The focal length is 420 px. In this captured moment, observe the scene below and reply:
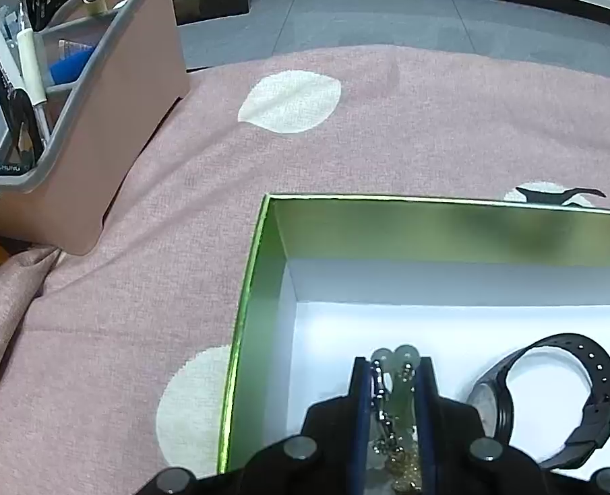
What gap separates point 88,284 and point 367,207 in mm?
164

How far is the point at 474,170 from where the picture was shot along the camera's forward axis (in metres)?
0.23

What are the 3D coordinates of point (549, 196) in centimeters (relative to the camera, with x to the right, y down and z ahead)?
(14.2, -3.1, 21.1)

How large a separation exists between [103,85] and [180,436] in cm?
18.5

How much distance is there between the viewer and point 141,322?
7.53 inches

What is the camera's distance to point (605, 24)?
50.11 inches

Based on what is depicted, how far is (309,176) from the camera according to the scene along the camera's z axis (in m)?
0.23

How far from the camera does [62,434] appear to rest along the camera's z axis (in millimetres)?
162

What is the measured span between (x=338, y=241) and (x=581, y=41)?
1.64 metres

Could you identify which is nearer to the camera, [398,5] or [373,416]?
[373,416]

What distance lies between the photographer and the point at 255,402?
11.5cm

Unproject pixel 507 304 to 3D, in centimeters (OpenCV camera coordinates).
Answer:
(8.9, 2.5, 16.7)

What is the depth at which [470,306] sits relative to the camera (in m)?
0.17

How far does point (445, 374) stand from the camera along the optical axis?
0.526 ft

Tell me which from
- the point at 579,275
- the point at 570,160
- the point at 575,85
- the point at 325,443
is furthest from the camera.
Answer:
the point at 575,85

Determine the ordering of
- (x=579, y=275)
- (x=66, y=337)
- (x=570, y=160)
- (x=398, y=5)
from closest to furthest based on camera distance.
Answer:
1. (x=579, y=275)
2. (x=66, y=337)
3. (x=570, y=160)
4. (x=398, y=5)

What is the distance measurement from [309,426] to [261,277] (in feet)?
0.16

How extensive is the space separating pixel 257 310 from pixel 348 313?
6.7 cm

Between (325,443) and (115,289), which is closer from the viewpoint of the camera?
(325,443)

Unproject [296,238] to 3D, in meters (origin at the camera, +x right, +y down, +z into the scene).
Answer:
(-0.003, -0.003, 0.144)

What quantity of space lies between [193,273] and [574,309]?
0.618 ft

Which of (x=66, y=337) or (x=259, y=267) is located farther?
(x=66, y=337)

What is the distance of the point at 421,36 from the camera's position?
1.17 meters
